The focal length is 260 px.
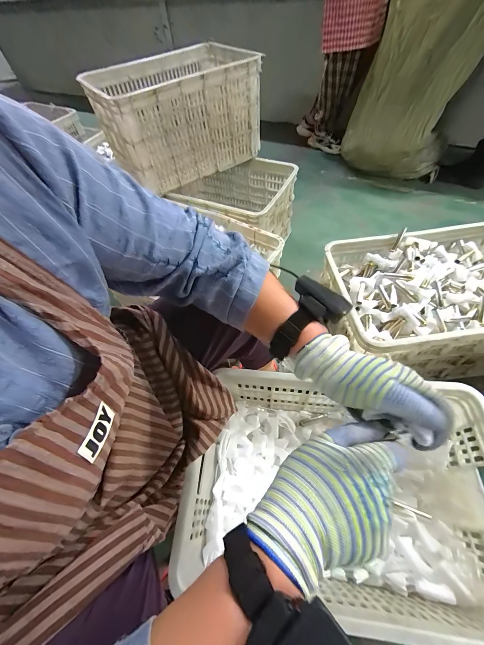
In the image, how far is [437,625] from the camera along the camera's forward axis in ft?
1.139

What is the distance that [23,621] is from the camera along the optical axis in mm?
240

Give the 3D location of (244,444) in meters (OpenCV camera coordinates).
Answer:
(0.007, 0.288, 0.622)

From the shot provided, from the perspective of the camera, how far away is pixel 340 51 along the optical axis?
3.868 feet

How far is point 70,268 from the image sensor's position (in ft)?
0.735

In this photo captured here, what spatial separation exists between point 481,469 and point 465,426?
76mm

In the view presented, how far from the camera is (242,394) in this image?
0.635 m

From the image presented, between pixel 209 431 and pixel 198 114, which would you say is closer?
pixel 209 431

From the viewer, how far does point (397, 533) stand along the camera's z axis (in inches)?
20.17

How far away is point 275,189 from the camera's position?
1.103 metres

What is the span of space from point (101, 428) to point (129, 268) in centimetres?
16.8

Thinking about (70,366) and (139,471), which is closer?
(70,366)

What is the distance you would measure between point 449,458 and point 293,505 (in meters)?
0.528

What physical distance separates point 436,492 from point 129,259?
0.699m

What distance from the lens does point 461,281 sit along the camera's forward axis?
67.3 cm

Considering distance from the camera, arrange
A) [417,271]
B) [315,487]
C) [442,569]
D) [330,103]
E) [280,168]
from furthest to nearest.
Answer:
[330,103] → [280,168] → [417,271] → [442,569] → [315,487]

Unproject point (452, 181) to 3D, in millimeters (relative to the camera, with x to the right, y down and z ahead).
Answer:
(1116, -748, 1398)

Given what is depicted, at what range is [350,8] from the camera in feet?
3.446

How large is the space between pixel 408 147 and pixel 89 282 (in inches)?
59.94

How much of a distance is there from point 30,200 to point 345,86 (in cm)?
165.7

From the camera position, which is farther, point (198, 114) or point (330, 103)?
point (330, 103)

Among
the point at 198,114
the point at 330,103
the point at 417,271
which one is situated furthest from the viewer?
the point at 330,103

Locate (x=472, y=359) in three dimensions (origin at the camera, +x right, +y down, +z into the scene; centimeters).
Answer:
(59.7, 9.5, 68.2)
